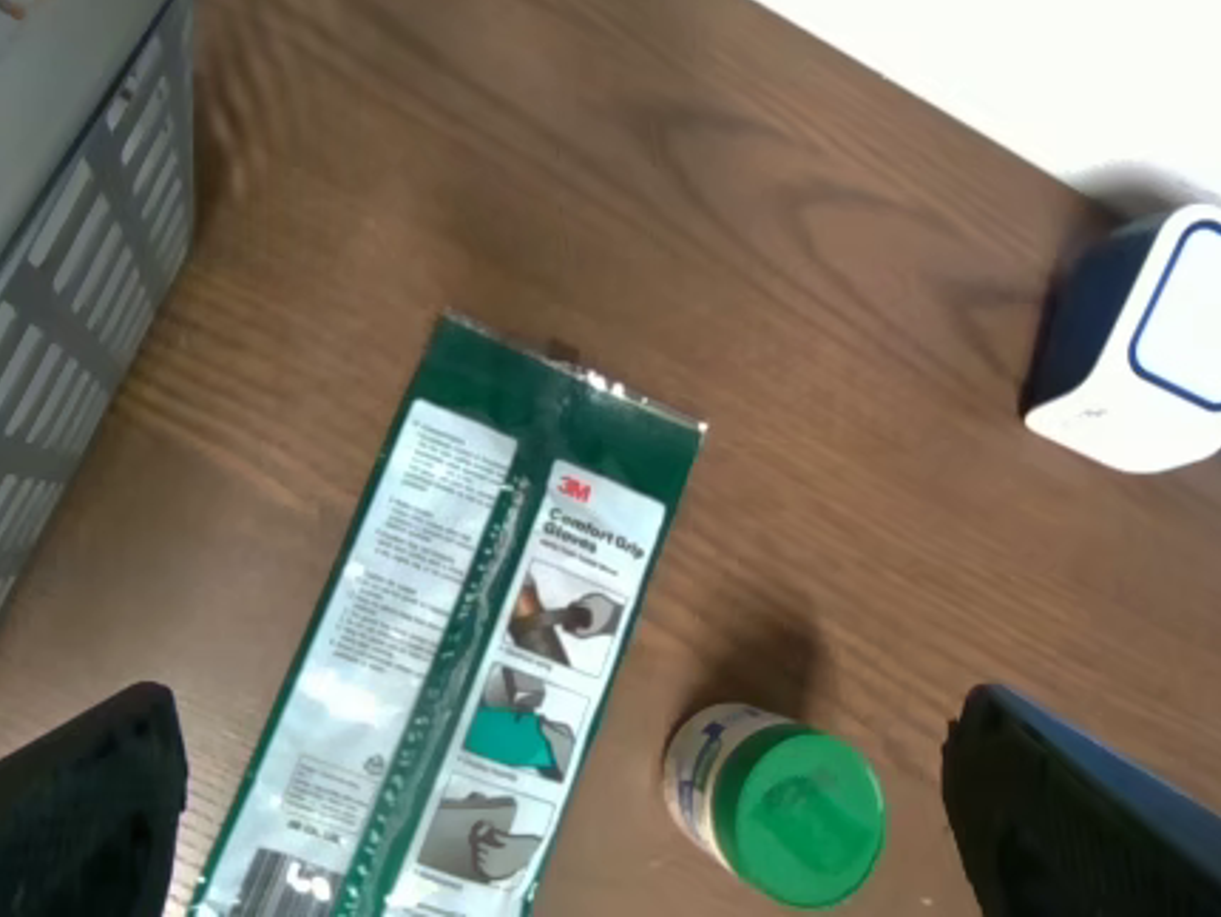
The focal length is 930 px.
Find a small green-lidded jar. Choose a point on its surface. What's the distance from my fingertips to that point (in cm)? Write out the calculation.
Where the fingertips would meet: pixel (553, 734), depth ≈ 9.5 cm
Small green-lidded jar: pixel (773, 793), depth ≈ 35.8 cm
Ahead = object depth − fingertip depth = 35.8 − 9.5 = 26.3 cm
Right of the fingertips ≈ 8.3 cm
Down from the fingertips ≈ 11.6 cm
Straight-line distance = √(ahead² + right² + down²) = √(26.3² + 8.3² + 11.6²) = 29.9 cm
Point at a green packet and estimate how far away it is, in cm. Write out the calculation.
Pixel: (421, 750)
Edges: (317, 610), (597, 727)
Size in the image = √((597 − 317)² + (727 − 610)²) = 303 px
Actual size ≈ 13.5 cm
Distance from the camera = focal length × actual size / size in the image = 930 × 13.5 / 303 = 41.4 cm
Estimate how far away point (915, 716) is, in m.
0.467
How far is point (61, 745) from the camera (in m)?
0.077
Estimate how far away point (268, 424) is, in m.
0.411
